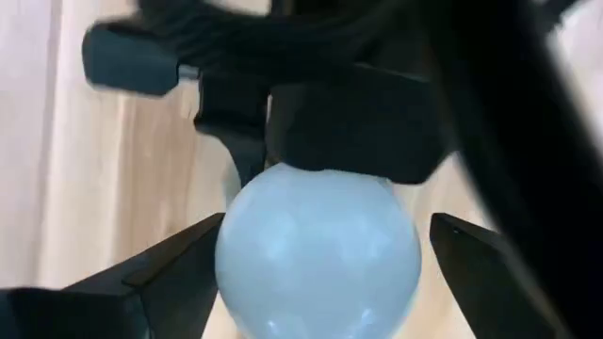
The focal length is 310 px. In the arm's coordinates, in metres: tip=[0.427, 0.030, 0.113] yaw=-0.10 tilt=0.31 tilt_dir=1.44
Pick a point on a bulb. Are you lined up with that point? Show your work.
Bulb: at (318, 250)
Going straight down, the gripper lands at: (334, 223)
Error right in the picture ~ -0.007 m
Error up in the picture ~ 0.000 m
Picture right, in the arm's axes = (cos(yaw), sin(yaw)) = (cos(-0.10), sin(-0.10)) = (0.995, -0.100)
Picture up, in the arm's axes = (-sin(yaw), cos(yaw)) = (0.100, 0.995)
Move = error right * picture right + error up * picture up = -0.007 * (0.995, -0.100) + 0.000 * (0.100, 0.995) = (-0.007, 0.001) m
New position = tip + move = (0.427, 0.030) + (-0.007, 0.001) = (0.420, 0.031) m
Length of the move = sqrt((-0.007)**2 + 0.001**2) = 0.007 m
Lined up (within 0.02 m)? 0.007 < 0.02, so yes
